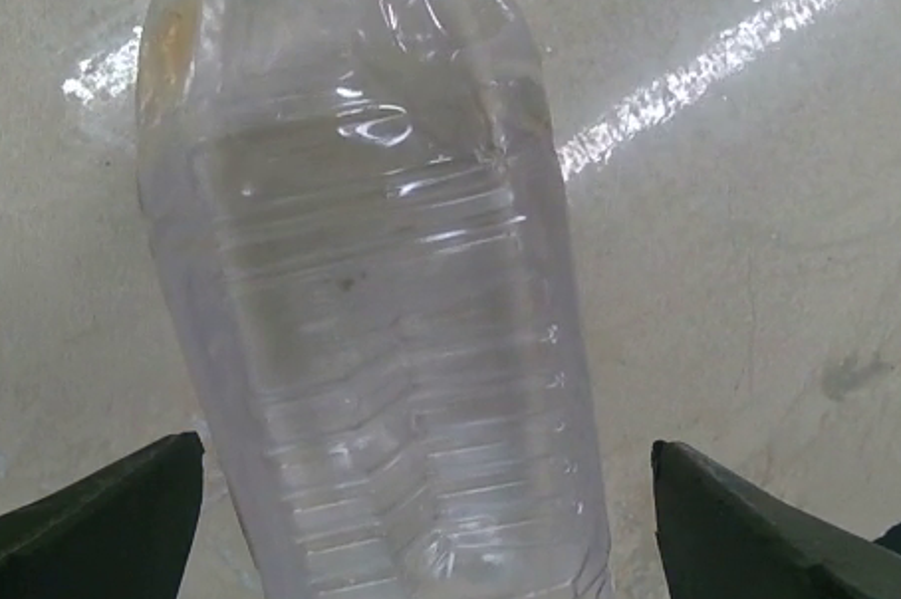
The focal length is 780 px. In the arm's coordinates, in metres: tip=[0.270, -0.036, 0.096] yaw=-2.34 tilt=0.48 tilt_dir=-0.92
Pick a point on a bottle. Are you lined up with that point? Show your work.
Bottle: at (356, 187)
Spot straight below the gripper: (422, 428)
Offset right in the image: about -0.011 m
Offset up in the image: about 0.049 m
Image right, in the arm's axes = (cos(yaw), sin(yaw)) = (cos(-2.34), sin(-2.34)) = (-0.696, -0.718)
Image up, in the arm's axes = (-sin(yaw), cos(yaw)) = (0.718, -0.696)
Move = offset right * image right + offset up * image up = -0.011 * (-0.696, -0.718) + 0.049 * (0.718, -0.696) = (0.043, -0.026) m
New position = tip + move = (0.270, -0.036) + (0.043, -0.026) = (0.313, -0.062) m
Length of the move = sqrt(0.043^2 + (-0.026)^2) = 0.050 m
Lined up (within 0.02 m)? 0.050 >= 0.02, so no
